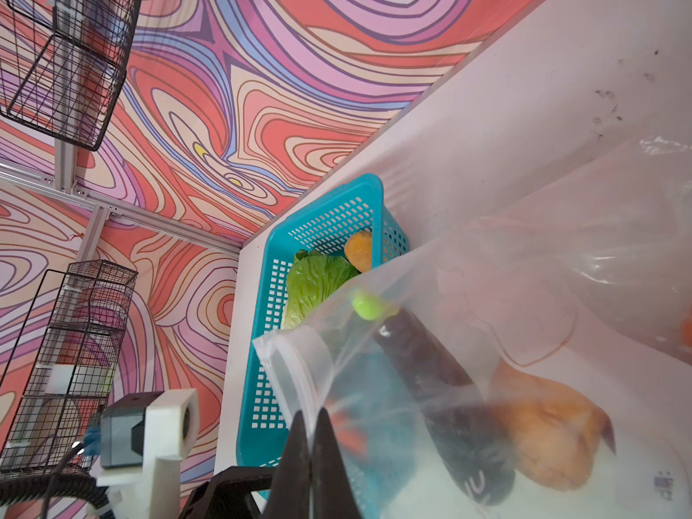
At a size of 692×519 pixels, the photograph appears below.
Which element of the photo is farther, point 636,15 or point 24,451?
point 24,451

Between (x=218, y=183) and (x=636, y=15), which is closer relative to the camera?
(x=636, y=15)

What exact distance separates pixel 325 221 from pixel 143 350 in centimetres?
58.6

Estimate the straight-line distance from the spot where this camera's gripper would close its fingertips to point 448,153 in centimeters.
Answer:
39.8

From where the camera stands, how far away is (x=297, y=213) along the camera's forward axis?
45.4 centimetres

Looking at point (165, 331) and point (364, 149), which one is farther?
point (165, 331)

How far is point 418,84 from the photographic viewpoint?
49.2 centimetres

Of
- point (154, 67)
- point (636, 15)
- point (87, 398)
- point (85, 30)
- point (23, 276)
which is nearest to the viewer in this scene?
point (636, 15)

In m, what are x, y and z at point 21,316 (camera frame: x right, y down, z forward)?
(-0.680, 0.112, 0.527)

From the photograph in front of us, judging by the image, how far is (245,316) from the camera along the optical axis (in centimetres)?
73.7

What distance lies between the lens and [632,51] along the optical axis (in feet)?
0.980

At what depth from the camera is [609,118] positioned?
0.970 ft

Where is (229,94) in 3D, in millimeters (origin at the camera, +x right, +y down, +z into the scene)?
(-209, -273, 490)

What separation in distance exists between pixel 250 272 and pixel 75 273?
0.394m

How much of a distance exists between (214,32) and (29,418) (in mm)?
717

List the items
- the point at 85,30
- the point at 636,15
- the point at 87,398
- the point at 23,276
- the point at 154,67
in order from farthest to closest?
the point at 23,276 → the point at 87,398 → the point at 154,67 → the point at 85,30 → the point at 636,15

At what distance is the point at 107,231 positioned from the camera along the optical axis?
681mm

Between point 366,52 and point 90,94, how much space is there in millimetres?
461

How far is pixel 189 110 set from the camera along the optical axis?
51.1cm

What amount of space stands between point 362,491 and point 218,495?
119 millimetres

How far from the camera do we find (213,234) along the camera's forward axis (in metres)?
0.863

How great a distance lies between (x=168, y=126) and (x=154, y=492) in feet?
1.929

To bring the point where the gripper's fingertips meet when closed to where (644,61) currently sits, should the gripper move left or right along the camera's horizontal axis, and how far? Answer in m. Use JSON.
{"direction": "right", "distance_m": 0.272}

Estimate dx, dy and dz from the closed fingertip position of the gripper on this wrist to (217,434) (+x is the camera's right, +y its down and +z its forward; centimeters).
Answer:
(-32.5, 37.9, 63.0)

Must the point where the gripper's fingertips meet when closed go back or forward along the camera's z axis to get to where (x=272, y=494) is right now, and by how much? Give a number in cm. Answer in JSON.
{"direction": "back", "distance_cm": 3.3}

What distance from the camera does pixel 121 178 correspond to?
648 millimetres

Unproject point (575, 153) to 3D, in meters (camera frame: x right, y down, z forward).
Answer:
(0.216, -0.095, 0.307)
